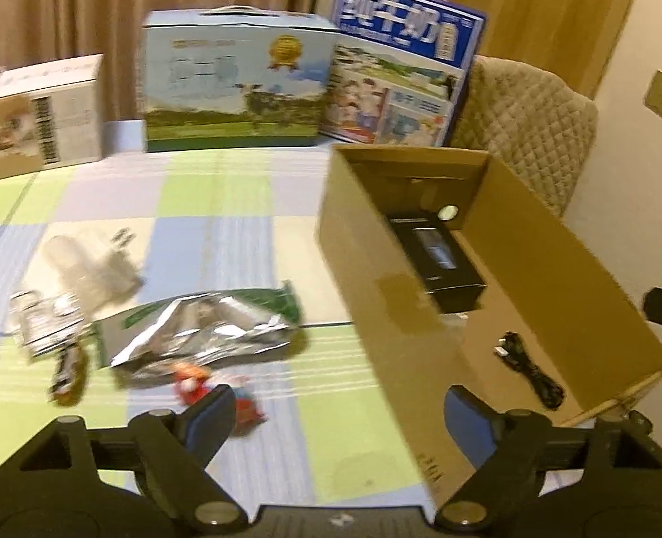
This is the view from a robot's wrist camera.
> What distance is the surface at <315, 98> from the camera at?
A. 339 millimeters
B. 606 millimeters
B.
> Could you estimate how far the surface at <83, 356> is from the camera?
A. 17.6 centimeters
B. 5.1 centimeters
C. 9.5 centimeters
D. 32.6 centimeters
D.
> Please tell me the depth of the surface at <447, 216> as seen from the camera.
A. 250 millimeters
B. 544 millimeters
B.
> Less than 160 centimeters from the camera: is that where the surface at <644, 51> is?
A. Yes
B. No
A.
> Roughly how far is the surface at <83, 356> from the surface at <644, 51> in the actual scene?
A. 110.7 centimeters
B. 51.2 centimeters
A.
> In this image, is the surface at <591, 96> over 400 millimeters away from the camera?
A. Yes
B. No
A.
